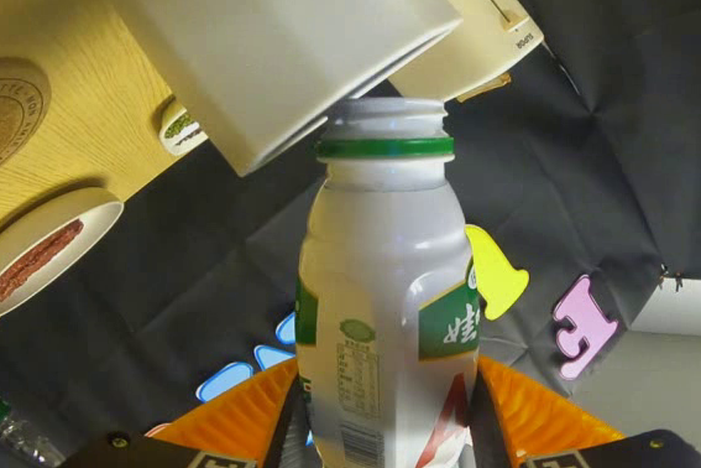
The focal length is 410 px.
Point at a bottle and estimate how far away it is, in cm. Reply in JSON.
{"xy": [387, 284], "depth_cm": 9.3}
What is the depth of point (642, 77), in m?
0.928
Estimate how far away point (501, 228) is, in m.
0.994
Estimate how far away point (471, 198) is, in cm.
95.5
